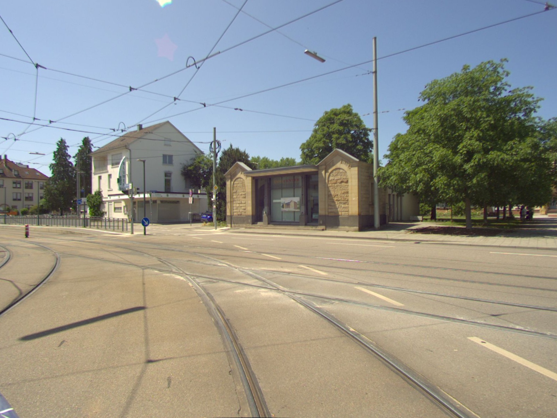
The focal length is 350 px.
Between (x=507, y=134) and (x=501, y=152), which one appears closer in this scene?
(x=501, y=152)

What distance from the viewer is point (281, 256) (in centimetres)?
1024

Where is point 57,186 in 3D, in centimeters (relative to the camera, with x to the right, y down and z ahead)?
(-4253, -411, 6392)

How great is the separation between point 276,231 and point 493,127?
13.7m

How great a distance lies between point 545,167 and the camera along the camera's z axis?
18639mm

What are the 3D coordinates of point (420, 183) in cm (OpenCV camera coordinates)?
(804, -142, 2044)

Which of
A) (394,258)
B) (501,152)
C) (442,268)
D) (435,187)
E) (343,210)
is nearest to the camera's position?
(442,268)

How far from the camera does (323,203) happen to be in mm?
24209

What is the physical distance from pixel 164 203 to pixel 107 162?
13.4 meters

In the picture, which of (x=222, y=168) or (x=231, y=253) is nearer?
(x=231, y=253)

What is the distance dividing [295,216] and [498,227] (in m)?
12.8

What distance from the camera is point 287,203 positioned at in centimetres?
2672

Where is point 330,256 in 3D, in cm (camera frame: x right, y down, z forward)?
(149, 135, 1027)

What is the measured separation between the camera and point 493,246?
1288 centimetres

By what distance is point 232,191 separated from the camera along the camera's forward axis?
29447mm

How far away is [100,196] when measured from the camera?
49.1 metres

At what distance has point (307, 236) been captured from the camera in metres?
19.1

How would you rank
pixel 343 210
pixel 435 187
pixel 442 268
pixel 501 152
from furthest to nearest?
pixel 343 210 → pixel 435 187 → pixel 501 152 → pixel 442 268

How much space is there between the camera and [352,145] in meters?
42.7

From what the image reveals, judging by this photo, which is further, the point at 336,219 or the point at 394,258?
the point at 336,219

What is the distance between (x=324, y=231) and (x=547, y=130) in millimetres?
13067

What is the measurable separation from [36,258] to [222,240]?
25.0ft

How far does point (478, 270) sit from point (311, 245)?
6.23 metres
